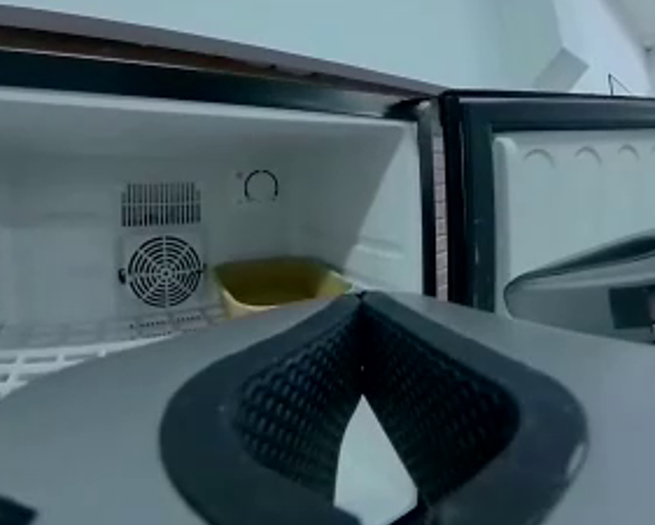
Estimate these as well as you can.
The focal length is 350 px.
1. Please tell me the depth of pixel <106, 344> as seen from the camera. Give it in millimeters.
Roughly 330 millimeters from the viewpoint.
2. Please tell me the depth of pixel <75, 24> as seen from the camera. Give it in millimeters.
Roughly 449 millimeters from the viewpoint.
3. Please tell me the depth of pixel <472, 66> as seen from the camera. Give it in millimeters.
Roughly 1027 millimeters from the viewpoint.
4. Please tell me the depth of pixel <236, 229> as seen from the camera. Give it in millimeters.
Roughly 446 millimeters from the viewpoint.
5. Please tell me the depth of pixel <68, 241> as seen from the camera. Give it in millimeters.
Roughly 349 millimeters from the viewpoint.
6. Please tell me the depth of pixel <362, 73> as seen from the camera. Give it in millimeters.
Roughly 795 millimeters from the viewpoint.
